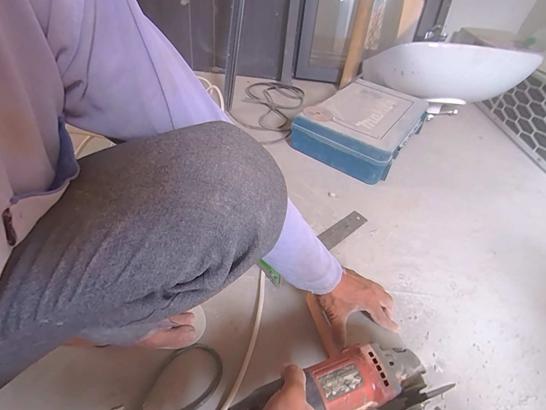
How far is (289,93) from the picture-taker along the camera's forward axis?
3.802 ft

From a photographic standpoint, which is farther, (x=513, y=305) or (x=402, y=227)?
(x=402, y=227)

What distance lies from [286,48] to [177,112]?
3.451ft

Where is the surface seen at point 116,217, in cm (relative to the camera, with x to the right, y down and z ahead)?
(-10.7, 0.9, 19.2)

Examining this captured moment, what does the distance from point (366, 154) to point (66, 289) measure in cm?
70.7

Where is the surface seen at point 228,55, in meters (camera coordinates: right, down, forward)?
(-0.148, -0.499, 0.940)

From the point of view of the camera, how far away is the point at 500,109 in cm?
117.0

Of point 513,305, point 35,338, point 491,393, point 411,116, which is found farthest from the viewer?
point 411,116

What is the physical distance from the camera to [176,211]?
0.595 feet

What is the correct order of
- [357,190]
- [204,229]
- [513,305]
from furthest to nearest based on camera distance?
[357,190], [513,305], [204,229]

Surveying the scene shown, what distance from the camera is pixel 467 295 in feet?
1.903

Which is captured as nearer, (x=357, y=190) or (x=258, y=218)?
(x=258, y=218)

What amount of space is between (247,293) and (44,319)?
346mm

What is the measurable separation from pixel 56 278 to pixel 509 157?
4.247ft

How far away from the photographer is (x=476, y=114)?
4.018 feet

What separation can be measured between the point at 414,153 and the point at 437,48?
0.311 metres

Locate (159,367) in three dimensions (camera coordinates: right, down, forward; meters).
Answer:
(-0.175, 0.251, 0.436)

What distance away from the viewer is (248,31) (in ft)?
3.656

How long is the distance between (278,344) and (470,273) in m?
0.451

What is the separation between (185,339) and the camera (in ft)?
1.490

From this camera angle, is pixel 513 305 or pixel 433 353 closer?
pixel 433 353

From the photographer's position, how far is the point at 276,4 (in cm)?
105.0

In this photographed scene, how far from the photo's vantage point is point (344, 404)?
1.029 feet
